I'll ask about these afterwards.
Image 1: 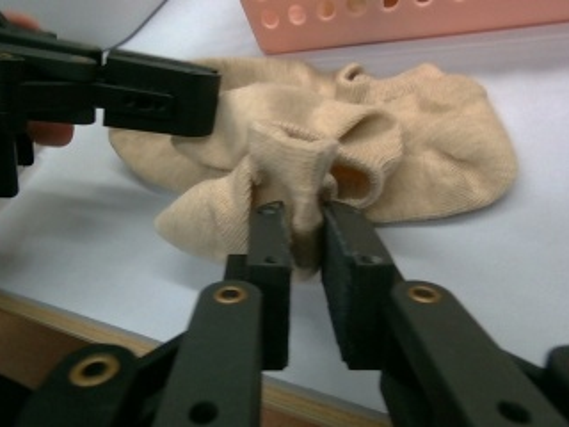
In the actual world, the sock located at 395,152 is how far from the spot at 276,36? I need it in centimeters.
12.6 cm
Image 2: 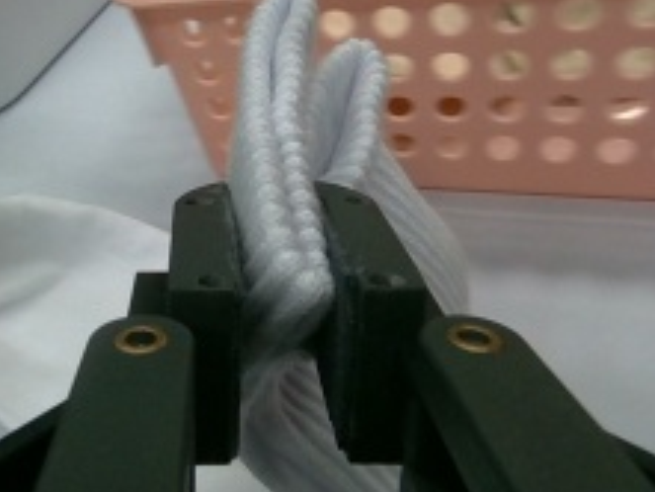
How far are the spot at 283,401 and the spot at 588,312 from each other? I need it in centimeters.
12.4 cm
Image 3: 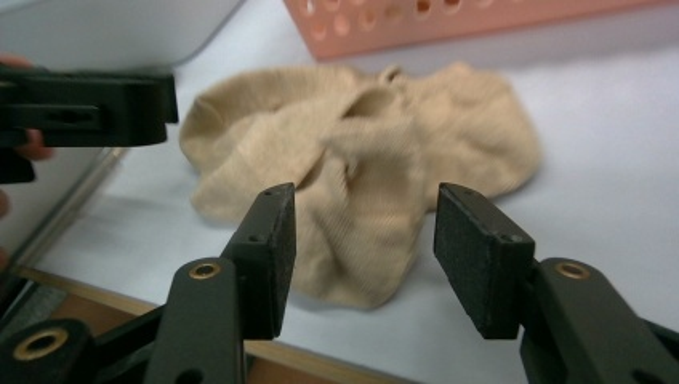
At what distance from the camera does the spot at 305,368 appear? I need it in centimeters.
11.2 cm
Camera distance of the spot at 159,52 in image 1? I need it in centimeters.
26.5 cm
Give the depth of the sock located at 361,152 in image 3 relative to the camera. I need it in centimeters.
10.5 cm
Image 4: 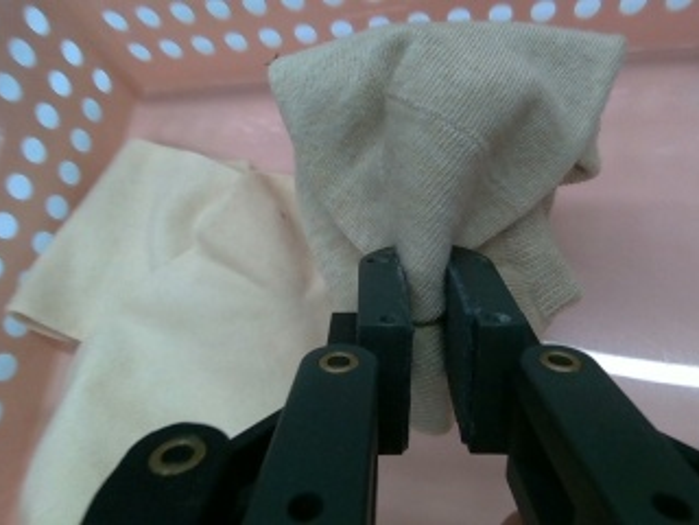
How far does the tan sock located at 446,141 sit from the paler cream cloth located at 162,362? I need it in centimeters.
11.6 cm
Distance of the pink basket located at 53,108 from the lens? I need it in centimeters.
18.6 cm
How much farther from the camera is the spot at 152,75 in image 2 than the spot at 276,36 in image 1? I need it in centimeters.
9.3 cm
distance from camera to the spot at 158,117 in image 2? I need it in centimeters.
27.8 cm
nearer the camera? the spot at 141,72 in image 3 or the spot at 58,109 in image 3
the spot at 58,109 in image 3
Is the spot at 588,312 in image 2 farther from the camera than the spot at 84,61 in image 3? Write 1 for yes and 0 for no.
0
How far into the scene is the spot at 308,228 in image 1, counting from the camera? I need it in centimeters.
9.6 cm
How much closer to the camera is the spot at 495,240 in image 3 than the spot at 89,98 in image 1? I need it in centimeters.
5.0 cm
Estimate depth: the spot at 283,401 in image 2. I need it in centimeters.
9.4 cm
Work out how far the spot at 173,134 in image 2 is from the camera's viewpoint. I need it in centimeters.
26.8 cm
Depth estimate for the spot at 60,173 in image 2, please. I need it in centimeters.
26.2 cm
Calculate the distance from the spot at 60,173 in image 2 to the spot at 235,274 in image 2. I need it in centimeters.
21.3 cm
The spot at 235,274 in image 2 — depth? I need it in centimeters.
7.9 cm
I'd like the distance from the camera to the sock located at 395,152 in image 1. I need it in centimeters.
11.5 cm
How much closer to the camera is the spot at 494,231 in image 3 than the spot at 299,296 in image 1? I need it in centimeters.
4.9 cm
